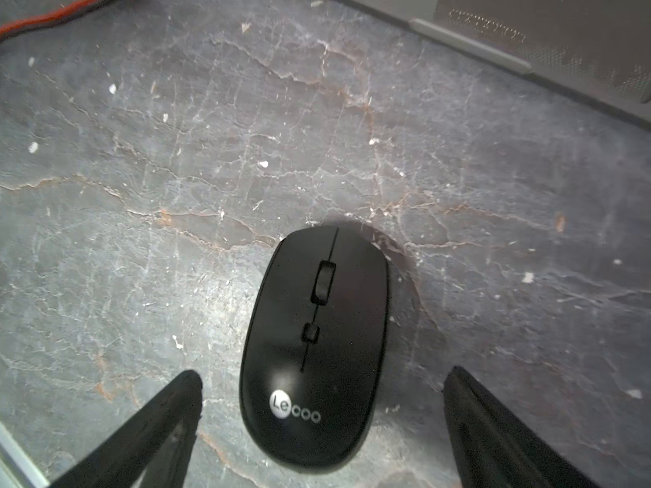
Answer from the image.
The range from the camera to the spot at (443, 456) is 12.3 cm.
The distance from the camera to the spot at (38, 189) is 18.0 cm.
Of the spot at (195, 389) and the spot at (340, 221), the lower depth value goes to the spot at (195, 389).
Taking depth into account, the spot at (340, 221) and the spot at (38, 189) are 20.7 cm apart.
